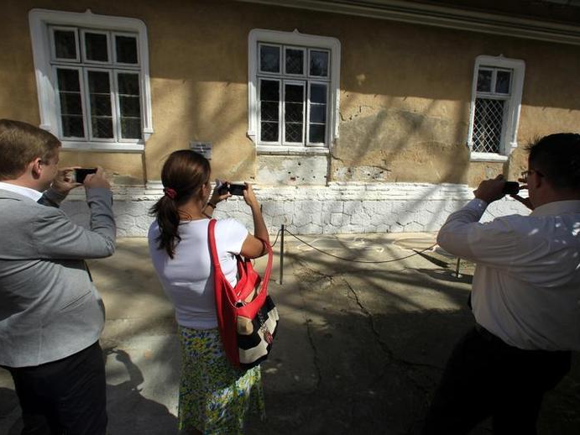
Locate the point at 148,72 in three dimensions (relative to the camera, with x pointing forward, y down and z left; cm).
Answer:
(578, -244, 239)

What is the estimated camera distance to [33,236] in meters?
1.31

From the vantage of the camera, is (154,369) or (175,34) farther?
(175,34)

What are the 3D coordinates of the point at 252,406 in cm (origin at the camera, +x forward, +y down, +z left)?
(214, 119, 24)

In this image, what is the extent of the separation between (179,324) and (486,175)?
7.74m

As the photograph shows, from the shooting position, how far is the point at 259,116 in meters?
6.43

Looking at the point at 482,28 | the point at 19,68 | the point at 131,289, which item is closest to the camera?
the point at 131,289

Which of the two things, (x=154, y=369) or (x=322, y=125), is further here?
(x=322, y=125)

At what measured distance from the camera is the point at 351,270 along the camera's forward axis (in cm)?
491

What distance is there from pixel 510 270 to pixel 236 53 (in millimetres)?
5870

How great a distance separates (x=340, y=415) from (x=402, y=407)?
46 cm

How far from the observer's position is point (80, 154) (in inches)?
233

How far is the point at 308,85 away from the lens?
257 inches

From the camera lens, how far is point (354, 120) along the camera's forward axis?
263 inches

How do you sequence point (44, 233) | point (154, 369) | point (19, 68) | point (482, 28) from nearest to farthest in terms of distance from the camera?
point (44, 233) < point (154, 369) < point (19, 68) < point (482, 28)

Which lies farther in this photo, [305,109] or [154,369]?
[305,109]

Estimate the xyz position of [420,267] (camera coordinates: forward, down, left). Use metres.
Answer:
(5.12, 0.76, -2.00)

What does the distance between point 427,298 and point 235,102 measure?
4568 millimetres

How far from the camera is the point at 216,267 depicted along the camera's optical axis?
151cm

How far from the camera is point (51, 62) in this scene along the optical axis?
568 cm

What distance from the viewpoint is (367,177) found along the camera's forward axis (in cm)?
695

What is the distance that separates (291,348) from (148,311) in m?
1.64

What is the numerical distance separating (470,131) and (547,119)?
1.98 meters
